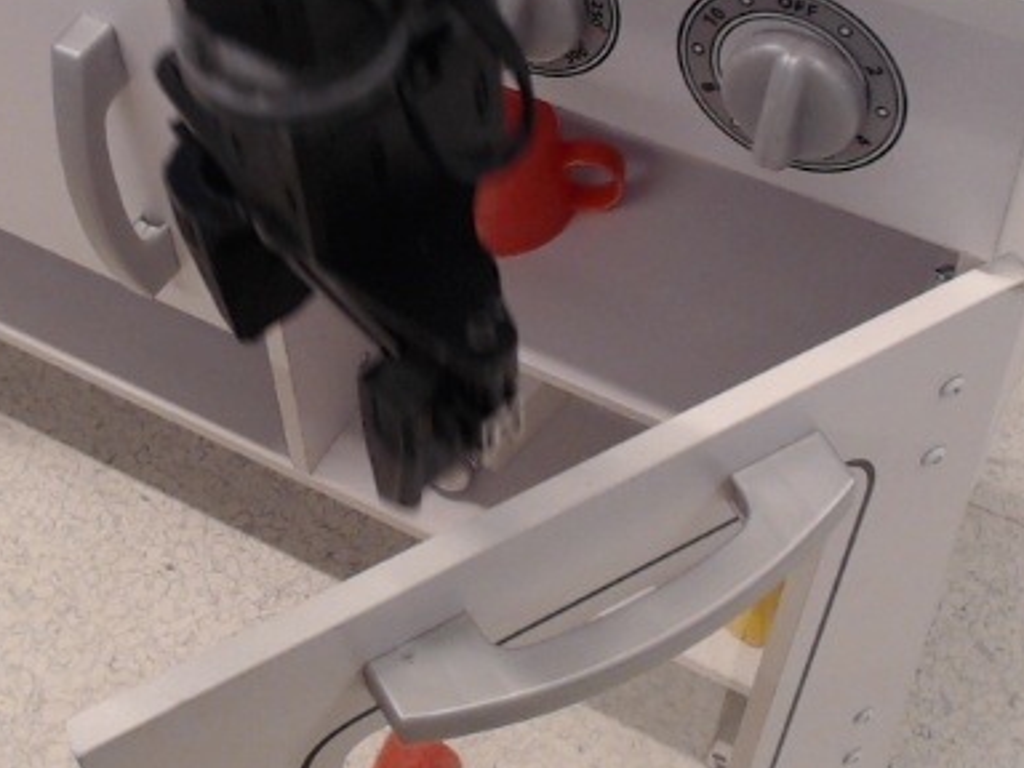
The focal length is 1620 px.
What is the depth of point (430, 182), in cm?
29.4
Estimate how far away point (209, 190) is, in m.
0.326
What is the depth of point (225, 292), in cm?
34.6
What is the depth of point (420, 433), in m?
0.295
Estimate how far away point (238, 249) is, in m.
0.338
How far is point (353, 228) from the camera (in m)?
0.286
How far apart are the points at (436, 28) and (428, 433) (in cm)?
7.7
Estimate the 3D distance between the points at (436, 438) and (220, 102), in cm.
8.1
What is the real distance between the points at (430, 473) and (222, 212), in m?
0.068
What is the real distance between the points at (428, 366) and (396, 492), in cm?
4.3
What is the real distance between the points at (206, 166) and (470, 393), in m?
0.082
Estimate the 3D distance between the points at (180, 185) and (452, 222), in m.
0.062
